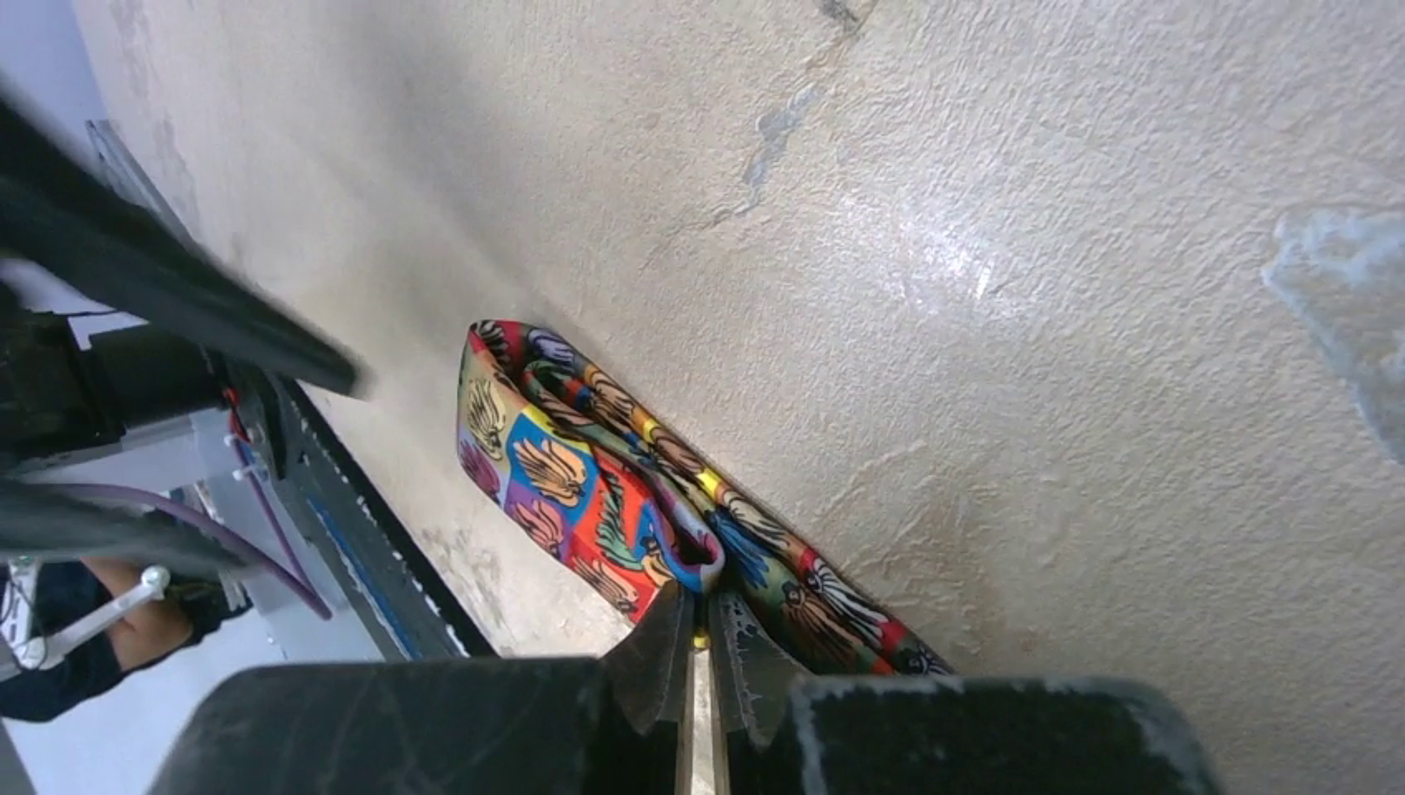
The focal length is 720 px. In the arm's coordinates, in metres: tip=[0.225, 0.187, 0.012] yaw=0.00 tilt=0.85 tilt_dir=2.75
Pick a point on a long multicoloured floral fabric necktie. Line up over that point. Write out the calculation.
Long multicoloured floral fabric necktie: at (617, 497)
Spot straight below the gripper: (736, 564)
Gap right in the picture ≈ -0.018 m
Gap up in the picture ≈ 0.016 m
Picture right, in the arm's axes = (cos(yaw), sin(yaw)) = (cos(0.00), sin(0.00)) = (1.000, 0.000)
Picture up, in the arm's axes = (-sin(yaw), cos(yaw)) = (0.000, 1.000)
Move = gap right · picture right + gap up · picture up = -0.018 · (1.000, 0.000) + 0.016 · (0.000, 1.000) = (-0.018, 0.016) m
New position = tip + move = (0.225, 0.187) + (-0.018, 0.016) = (0.207, 0.203) m
Distance to move = √((-0.018)² + 0.016²) = 0.024 m
Lined up before the move (within 0.02 m)? 0.024 ≥ 0.02, so no
